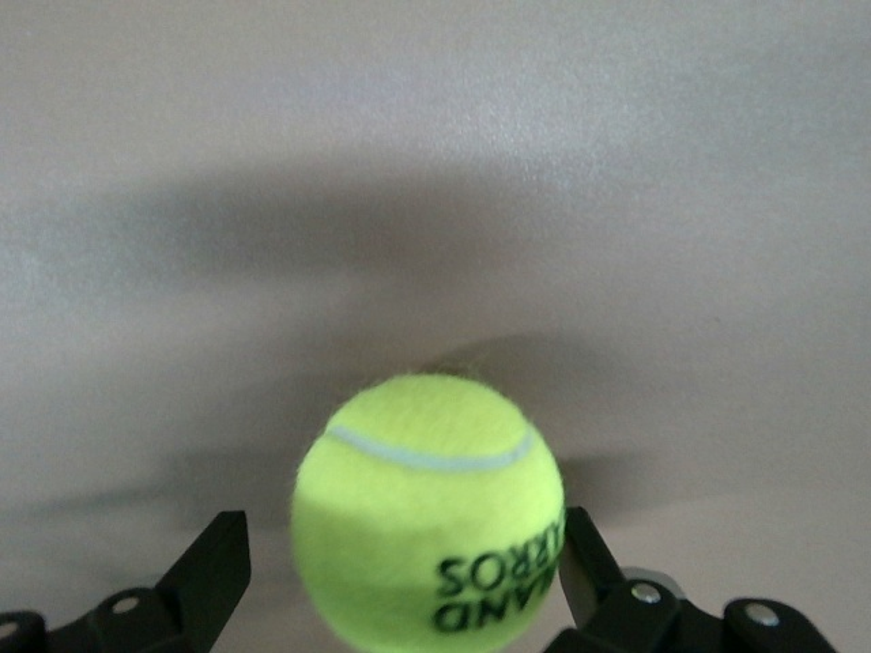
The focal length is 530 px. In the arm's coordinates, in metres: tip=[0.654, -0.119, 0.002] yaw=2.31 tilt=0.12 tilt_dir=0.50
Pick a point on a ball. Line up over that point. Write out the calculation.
Ball: at (429, 510)
Spot straight below the gripper: (403, 519)
Gap right in the picture ≈ 0.010 m
Gap up in the picture ≈ 0.034 m
Picture right, in the arm's axes = (cos(yaw), sin(yaw)) = (cos(2.31), sin(2.31)) = (-0.674, 0.739)
Picture up, in the arm's axes = (-sin(yaw), cos(yaw)) = (-0.739, -0.674)
Move = gap right × picture right + gap up × picture up = 0.010 × (-0.674, 0.739) + 0.034 × (-0.739, -0.674) = (-0.032, -0.016) m
New position = tip + move = (0.654, -0.119) + (-0.032, -0.016) = (0.622, -0.135) m
Length of the move = √((-0.032)² + (-0.016)²) = 0.036 m
Lined up already (within 0.02 m)? 0.036 ≥ 0.02, so no
